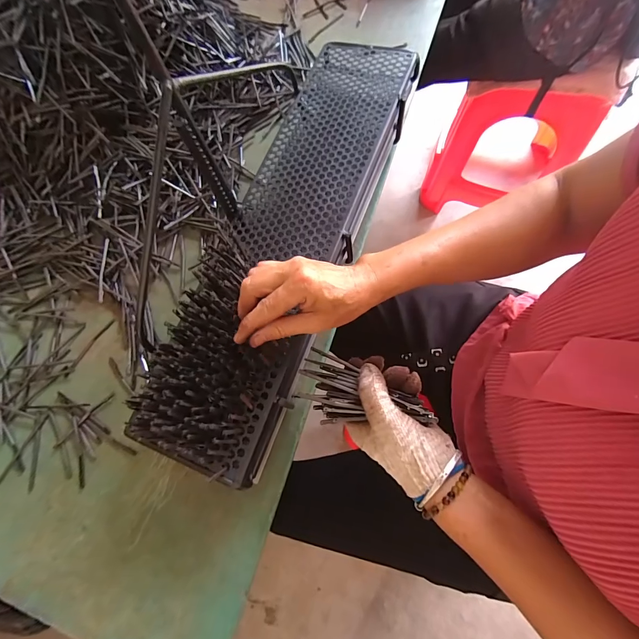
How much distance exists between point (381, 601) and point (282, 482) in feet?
2.40

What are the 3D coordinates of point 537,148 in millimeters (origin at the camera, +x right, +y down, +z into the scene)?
(814, -638, 1240)

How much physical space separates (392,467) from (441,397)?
30.4 centimetres

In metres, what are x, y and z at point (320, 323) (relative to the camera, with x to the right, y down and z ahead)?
(0.001, 0.003, 0.296)

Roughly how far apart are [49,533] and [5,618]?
0.277ft

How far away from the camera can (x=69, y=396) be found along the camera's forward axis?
1.463 ft

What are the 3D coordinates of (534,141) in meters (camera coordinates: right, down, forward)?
(0.798, -0.660, 1.231)

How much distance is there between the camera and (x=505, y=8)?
671 mm

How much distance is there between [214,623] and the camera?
350 millimetres

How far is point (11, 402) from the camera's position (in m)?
0.45

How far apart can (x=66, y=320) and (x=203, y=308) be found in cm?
28.9

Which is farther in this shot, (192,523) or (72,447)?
(72,447)

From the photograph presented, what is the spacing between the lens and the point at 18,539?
0.40m

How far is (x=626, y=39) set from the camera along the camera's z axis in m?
0.65

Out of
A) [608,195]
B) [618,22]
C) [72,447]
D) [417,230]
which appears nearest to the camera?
[608,195]

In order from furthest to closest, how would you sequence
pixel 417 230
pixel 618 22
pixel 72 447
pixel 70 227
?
pixel 417 230 → pixel 618 22 → pixel 70 227 → pixel 72 447

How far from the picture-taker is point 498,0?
0.68 meters

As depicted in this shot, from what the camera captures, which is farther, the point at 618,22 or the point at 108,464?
the point at 618,22

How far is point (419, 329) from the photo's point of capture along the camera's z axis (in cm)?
47.3

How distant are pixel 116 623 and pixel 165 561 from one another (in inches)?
2.93

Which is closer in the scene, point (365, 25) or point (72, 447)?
point (72, 447)

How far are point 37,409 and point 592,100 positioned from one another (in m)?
1.21

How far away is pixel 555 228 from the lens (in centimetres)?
30.9
